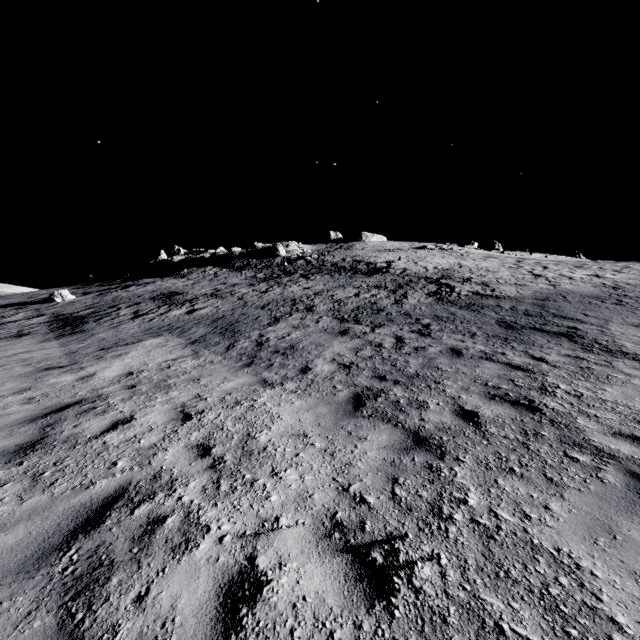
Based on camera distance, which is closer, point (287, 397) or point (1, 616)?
point (1, 616)

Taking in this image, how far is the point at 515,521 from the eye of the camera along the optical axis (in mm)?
3045

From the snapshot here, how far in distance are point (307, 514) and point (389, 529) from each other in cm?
82

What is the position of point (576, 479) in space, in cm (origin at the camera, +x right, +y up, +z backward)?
(285, -177, -356)

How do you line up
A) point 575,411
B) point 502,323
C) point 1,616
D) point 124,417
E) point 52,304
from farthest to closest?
point 52,304
point 502,323
point 124,417
point 575,411
point 1,616

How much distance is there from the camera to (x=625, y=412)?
16.5 ft

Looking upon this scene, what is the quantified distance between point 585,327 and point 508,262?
71.2 feet

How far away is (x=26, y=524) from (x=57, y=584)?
1076 millimetres

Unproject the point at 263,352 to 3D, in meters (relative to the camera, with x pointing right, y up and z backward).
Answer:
(-1.84, -1.06, -10.41)

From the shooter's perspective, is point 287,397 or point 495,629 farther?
point 287,397

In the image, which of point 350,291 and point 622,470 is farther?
point 350,291

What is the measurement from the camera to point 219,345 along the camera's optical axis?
457 inches

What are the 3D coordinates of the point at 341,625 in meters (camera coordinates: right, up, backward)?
(0.15, -2.12, -2.22)

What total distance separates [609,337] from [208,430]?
11.4 m

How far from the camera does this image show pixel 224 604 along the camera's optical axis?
238 centimetres

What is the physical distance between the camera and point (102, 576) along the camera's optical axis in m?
2.64

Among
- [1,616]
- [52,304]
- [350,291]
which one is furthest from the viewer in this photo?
[52,304]

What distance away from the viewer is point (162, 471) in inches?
159

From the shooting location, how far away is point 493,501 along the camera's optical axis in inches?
131

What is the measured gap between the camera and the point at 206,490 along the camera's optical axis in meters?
3.66

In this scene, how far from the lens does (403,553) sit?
9.14 feet

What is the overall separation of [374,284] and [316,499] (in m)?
19.3

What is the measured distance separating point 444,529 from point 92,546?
3263 millimetres
